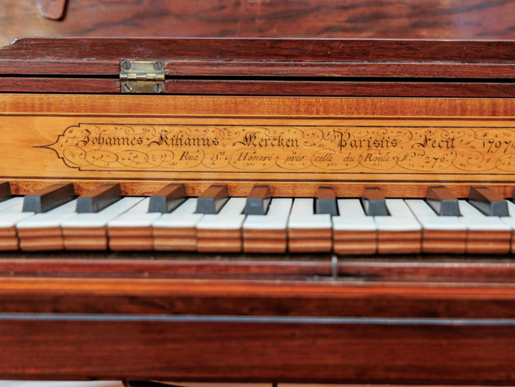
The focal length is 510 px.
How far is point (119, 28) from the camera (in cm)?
35.9
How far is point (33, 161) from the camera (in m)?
0.298
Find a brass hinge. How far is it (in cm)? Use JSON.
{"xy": [142, 76], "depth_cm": 29.3}
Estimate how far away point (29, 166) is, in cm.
29.8
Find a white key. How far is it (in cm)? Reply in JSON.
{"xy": [102, 214], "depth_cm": 25.6}
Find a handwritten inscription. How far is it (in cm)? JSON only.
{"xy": [309, 150], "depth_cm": 29.6}
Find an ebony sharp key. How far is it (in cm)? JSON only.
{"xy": [49, 198], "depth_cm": 26.6}
